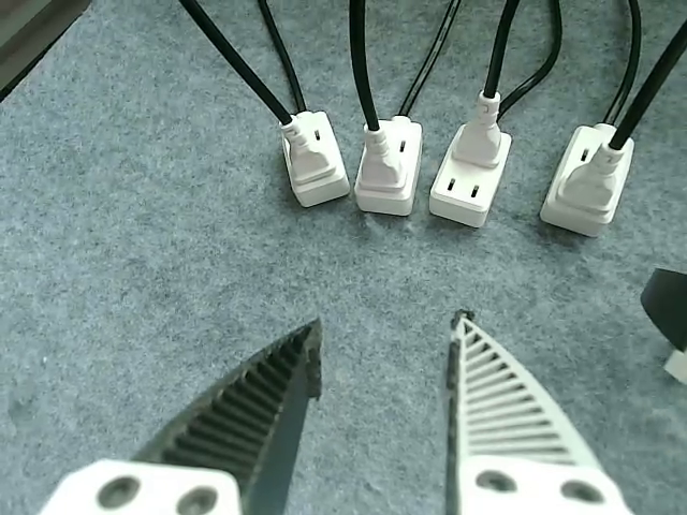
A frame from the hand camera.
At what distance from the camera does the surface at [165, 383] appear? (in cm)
Roughly 25.5 centimetres
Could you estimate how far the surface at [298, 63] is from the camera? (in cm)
Roughly 31.2 centimetres
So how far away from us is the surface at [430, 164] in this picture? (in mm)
Roughly 268 millimetres
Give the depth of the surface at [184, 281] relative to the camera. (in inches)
Roughly 10.8 inches
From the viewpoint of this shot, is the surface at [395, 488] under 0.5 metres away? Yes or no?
Yes
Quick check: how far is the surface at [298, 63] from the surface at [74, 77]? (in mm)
Roughly 168 millimetres
